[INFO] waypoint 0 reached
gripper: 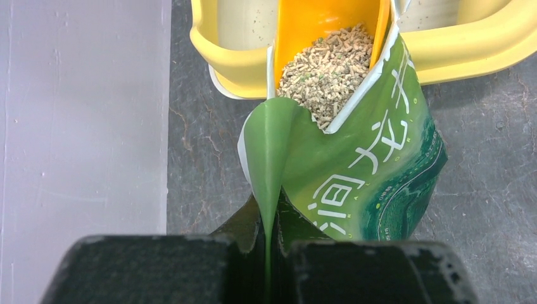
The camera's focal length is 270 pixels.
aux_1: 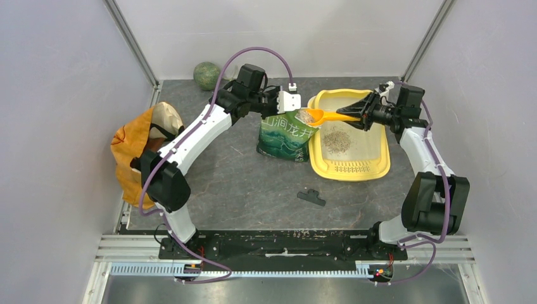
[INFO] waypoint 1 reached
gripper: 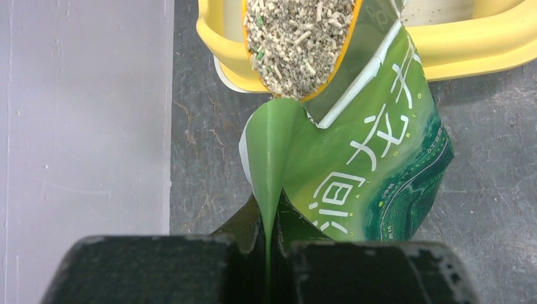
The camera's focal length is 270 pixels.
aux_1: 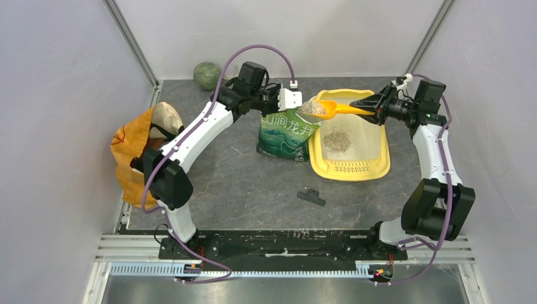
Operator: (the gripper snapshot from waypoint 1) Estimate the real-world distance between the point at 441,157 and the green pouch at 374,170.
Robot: About 8.3 cm.
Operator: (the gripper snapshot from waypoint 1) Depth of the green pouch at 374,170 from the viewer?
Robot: 18.8 cm, roughly.
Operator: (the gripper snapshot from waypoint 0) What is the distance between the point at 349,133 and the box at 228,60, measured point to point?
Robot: It comes to 18.4 cm.
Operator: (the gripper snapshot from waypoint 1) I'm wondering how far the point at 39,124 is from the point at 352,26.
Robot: Roughly 43.5 cm in a straight line.
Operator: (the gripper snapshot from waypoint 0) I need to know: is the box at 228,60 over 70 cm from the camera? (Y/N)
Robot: N
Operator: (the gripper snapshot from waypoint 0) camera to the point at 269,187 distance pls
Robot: Depth: 9.7 cm.
